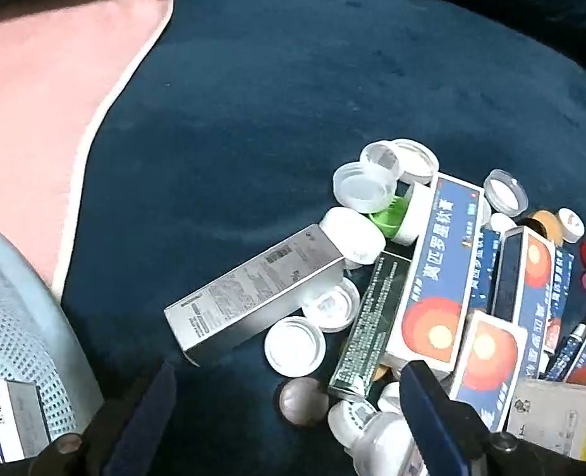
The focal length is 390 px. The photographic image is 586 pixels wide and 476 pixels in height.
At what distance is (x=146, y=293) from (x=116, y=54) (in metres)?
0.223

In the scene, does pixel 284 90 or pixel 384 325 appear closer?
pixel 384 325

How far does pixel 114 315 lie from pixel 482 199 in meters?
0.233

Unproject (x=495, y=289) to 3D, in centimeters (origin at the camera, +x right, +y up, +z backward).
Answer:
(12.9, -3.1, -22.2)

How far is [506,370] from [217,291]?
0.496 feet

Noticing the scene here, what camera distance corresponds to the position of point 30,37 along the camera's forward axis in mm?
291

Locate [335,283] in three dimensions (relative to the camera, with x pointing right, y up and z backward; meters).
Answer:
(0.023, -0.024, -0.207)

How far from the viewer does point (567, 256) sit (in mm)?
246

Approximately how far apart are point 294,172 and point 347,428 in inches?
6.42

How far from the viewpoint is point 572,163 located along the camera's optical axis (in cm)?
34.1

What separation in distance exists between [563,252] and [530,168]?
0.352 ft

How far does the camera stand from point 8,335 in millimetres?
171

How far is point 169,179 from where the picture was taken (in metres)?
0.239

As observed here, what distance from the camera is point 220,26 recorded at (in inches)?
13.20

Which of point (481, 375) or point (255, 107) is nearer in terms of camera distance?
point (481, 375)

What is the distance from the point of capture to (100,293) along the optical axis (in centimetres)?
20.1

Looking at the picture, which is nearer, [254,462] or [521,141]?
[254,462]

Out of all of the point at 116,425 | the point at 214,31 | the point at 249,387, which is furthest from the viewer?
the point at 214,31

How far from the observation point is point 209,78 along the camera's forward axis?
296 mm

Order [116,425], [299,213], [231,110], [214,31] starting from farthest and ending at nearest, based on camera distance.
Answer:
1. [214,31]
2. [231,110]
3. [299,213]
4. [116,425]

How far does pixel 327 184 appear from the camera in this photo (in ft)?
0.840

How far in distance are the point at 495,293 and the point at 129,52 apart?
0.344 meters

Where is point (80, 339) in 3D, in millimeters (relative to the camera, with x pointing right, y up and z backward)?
(-118, -54, -188)
